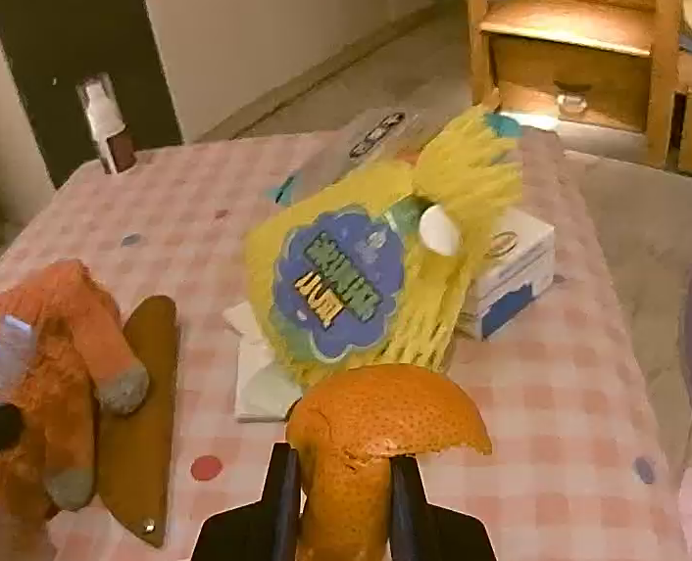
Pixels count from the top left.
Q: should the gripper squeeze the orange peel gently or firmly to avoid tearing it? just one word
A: gently
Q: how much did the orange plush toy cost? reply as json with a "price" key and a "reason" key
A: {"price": null, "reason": "can't tell the price from a photo"}
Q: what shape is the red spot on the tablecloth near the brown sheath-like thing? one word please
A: round
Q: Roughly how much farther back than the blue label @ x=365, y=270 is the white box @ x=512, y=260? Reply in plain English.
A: The extra depth of the white box @ x=512, y=260 over the blue label @ x=365, y=270 is 0.047m.
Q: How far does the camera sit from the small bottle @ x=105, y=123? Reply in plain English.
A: The small bottle @ x=105, y=123 lies at roughly 0.505m from the camera.
